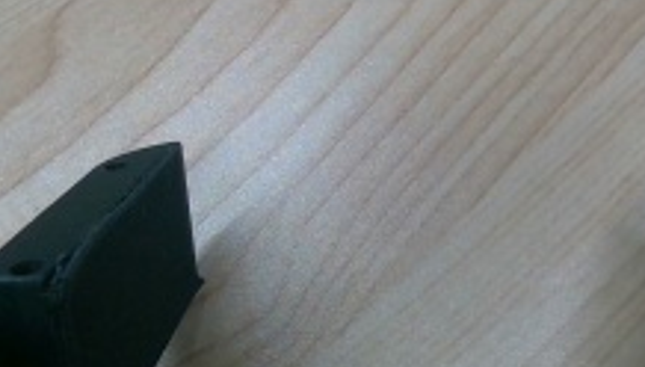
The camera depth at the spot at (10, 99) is 4.9 inches.
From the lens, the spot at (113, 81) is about 4.9 inches away.
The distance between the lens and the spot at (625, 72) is 4.5 inches.
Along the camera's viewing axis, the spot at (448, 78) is 4.6 inches out.
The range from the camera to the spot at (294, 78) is 4.8 inches.
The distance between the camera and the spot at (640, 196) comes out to 4.1 inches.
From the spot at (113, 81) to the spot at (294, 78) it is 1.3 inches.
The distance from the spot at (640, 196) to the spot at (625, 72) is 1.0 inches.
